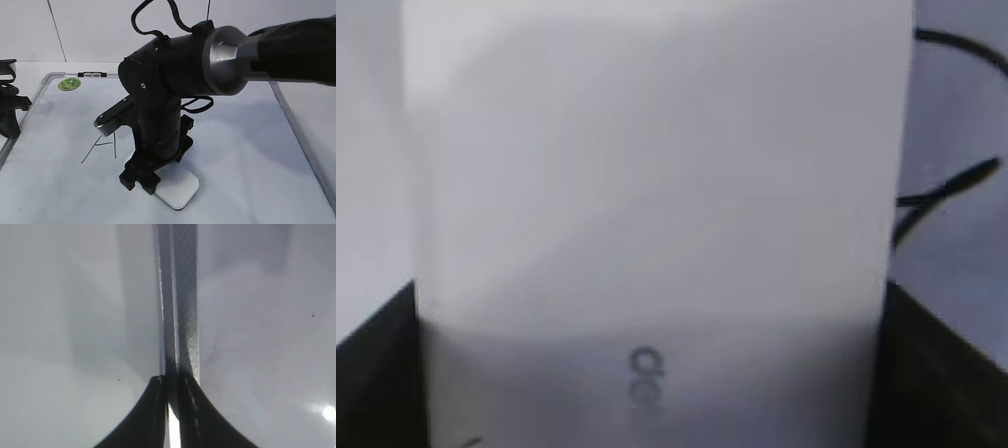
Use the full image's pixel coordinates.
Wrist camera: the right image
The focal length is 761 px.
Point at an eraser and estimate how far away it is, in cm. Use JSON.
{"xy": [655, 201], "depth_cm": 9.3}
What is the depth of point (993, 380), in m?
0.09
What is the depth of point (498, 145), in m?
0.09
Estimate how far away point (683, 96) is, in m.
0.09
